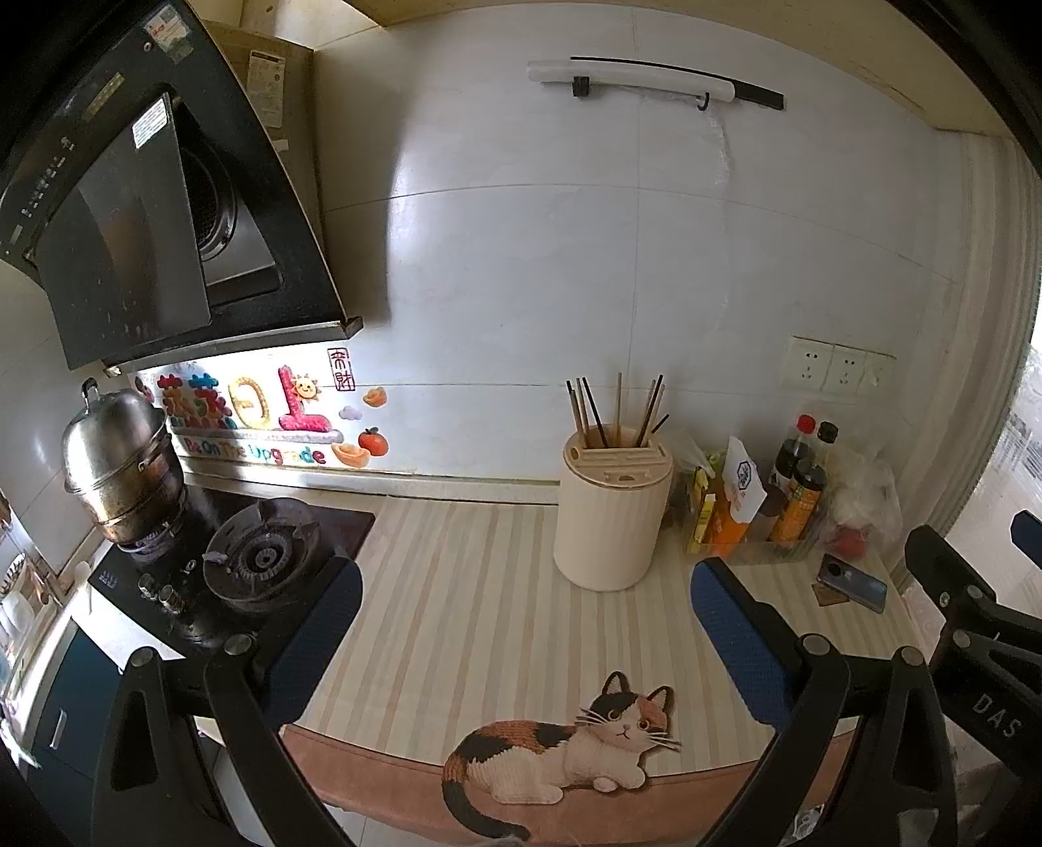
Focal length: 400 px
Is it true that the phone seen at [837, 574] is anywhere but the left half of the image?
yes
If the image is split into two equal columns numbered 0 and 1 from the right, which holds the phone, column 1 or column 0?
column 0
